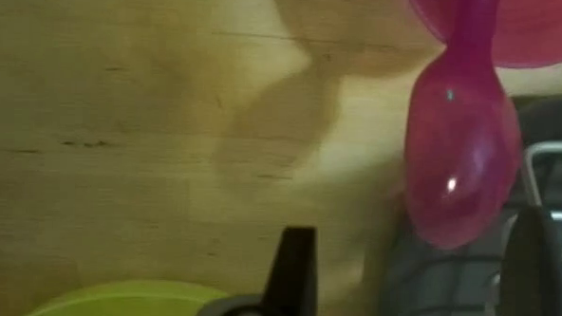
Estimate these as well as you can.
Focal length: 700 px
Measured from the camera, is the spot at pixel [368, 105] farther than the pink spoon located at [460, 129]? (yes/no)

Yes.

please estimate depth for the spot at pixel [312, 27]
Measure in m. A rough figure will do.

I'd estimate 0.27 m.

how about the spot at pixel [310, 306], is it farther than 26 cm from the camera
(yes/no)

No.

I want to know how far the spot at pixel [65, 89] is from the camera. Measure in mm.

Around 291 mm.

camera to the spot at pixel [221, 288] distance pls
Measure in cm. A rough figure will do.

Looks like 35 cm.

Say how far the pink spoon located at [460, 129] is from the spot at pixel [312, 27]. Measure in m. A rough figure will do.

I'd say 0.12 m.

